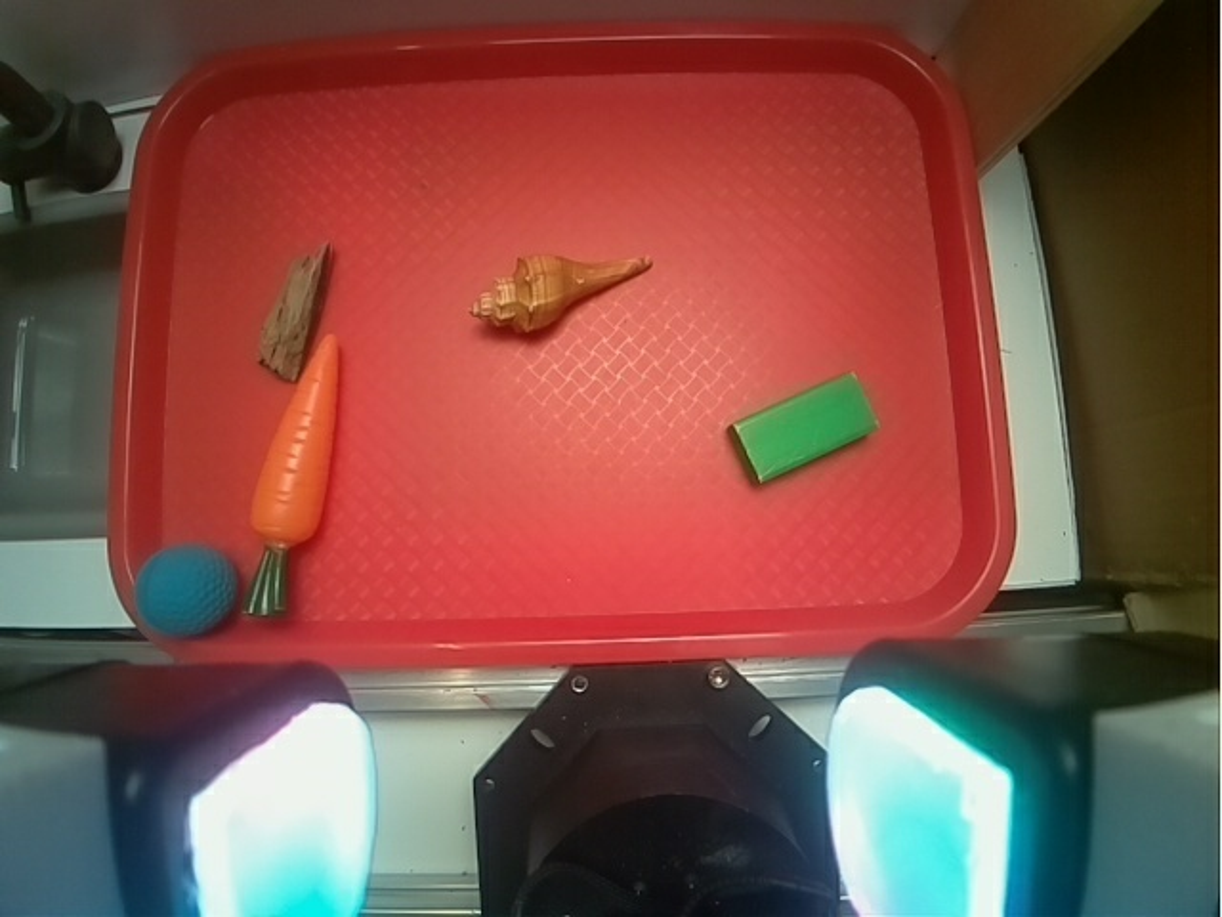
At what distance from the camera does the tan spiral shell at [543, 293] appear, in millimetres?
308 mm
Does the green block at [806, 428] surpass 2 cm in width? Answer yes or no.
yes
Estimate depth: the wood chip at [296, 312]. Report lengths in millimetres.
316 mm
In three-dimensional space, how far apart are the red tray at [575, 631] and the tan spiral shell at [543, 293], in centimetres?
16.4 cm
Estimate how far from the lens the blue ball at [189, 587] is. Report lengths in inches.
11.2 in
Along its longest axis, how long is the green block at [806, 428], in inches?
2.8 in
